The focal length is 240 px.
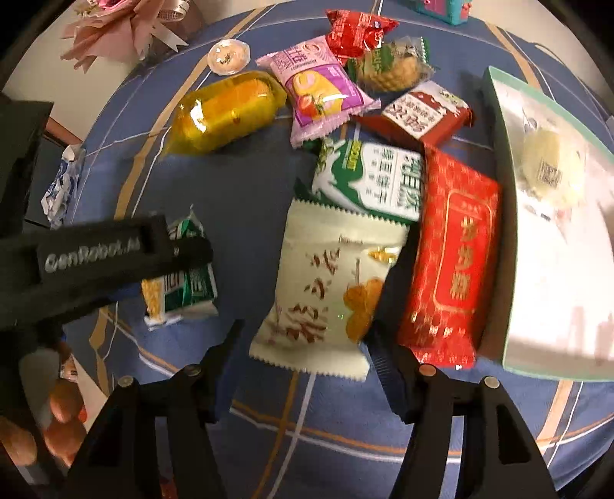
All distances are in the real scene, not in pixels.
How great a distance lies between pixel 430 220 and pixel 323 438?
5.23 inches

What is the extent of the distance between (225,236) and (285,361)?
8.8 cm

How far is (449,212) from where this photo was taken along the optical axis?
95 millimetres

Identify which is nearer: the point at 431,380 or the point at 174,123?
the point at 431,380

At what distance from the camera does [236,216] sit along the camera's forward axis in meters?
0.15

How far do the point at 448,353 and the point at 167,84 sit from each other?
44.2 centimetres

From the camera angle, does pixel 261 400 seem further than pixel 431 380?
Yes

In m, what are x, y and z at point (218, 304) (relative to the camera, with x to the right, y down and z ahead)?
(-0.056, 0.027, 0.142)

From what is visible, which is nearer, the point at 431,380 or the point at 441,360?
the point at 431,380

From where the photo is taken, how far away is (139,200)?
183mm

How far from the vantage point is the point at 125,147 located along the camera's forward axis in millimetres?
219

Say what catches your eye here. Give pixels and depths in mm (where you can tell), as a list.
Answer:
- cream snack packet [329,291]: 110 mm
- red packet [453,268]: 94 mm
- pink paper flower [118,27]
- wrapped pale cake [548,169]

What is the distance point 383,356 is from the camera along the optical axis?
0.09 m

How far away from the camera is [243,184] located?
0.508 ft

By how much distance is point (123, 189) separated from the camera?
0.645 ft

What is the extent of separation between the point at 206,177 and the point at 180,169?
0.121 ft

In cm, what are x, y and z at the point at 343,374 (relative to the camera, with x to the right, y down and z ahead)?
(2.0, 5.8, 11.2)

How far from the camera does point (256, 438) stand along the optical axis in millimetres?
120
